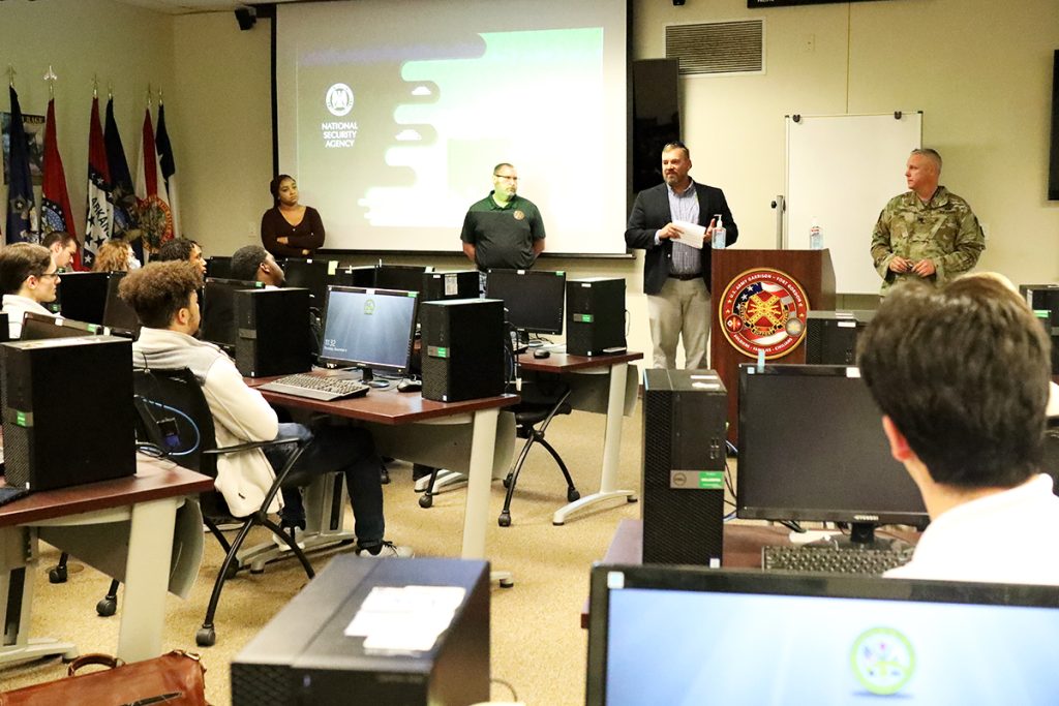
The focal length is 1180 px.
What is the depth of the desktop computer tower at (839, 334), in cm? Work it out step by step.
Edges: (806, 320), (870, 319)
Physical size ~ 21.6 cm
Apparent size = sqrt((870 - 806)**2 + (320 - 319)**2) = 64 px
Depth = focal length * physical size / apparent size = 1180 * 21.6 / 64 = 398.2 cm
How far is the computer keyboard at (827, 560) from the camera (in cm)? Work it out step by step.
Edges: (761, 557), (906, 562)
Physical size ~ 29.4 cm
Apparent size = sqrt((906 - 761)**2 + (562 - 557)**2) = 145 px
Depth = focal length * physical size / apparent size = 1180 * 29.4 / 145 = 239.3 cm
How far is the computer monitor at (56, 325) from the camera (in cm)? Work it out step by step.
Edges: (21, 327), (102, 327)
Physical size ~ 24.6 cm
Apparent size = 102 - 21 = 81 px
Depth = focal length * physical size / apparent size = 1180 * 24.6 / 81 = 358.4 cm
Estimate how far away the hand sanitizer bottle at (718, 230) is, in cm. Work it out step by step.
Edges: (719, 215), (718, 249)
Physical size ~ 18.7 cm
Apparent size = sqrt((719 - 718)**2 + (249 - 215)**2) = 34 px
Depth = focal length * physical size / apparent size = 1180 * 18.7 / 34 = 649.0 cm
